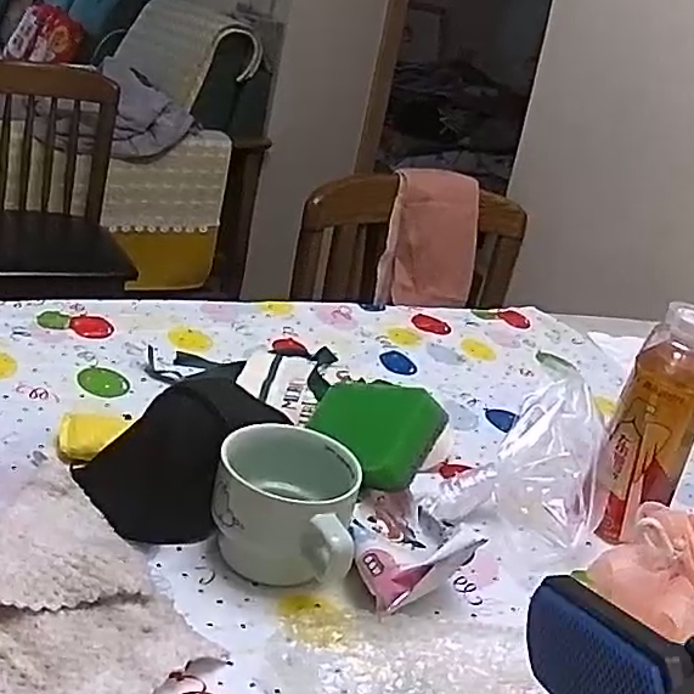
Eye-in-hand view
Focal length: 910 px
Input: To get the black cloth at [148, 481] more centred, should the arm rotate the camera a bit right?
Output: no
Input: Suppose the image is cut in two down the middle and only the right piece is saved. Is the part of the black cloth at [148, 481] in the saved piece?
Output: no
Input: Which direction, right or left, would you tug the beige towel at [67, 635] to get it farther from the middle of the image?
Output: left
